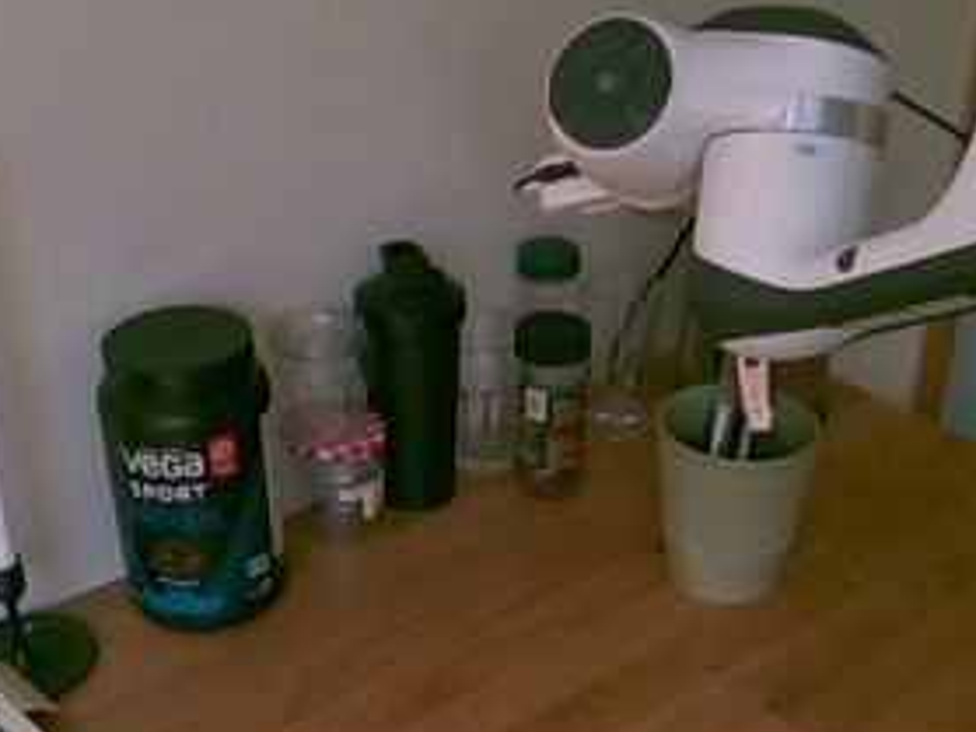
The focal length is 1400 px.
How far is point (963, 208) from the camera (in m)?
0.58
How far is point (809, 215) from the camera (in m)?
0.70
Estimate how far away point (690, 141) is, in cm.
72.9
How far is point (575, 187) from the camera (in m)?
0.90
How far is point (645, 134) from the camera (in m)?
0.70
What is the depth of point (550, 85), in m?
0.73
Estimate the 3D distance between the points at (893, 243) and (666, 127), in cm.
13.3
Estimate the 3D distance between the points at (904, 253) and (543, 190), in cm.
32.5
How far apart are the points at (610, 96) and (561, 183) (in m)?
0.19
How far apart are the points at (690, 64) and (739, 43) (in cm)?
3.2
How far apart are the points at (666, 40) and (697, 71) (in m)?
0.02
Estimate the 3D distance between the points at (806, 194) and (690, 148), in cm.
6.9
